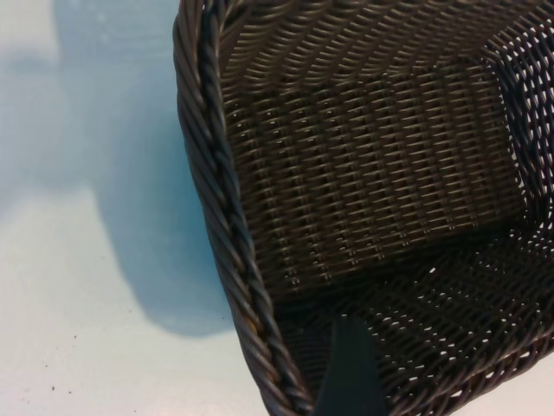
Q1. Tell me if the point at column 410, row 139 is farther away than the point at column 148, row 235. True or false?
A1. true

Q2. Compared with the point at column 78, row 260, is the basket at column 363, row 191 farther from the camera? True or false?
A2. true

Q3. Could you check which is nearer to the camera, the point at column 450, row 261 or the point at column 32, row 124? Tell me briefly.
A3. Looks like the point at column 32, row 124.

